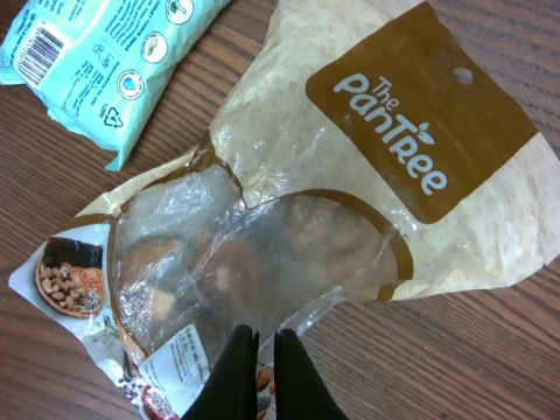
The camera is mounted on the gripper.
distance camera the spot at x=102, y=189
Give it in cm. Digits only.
19.8

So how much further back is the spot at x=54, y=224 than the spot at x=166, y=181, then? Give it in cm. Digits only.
2.7

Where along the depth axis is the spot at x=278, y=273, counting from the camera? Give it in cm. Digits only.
16.2

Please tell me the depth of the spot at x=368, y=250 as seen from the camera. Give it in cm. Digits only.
14.6

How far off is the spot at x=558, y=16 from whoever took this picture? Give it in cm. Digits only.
16.2

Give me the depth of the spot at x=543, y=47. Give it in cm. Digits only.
16.5

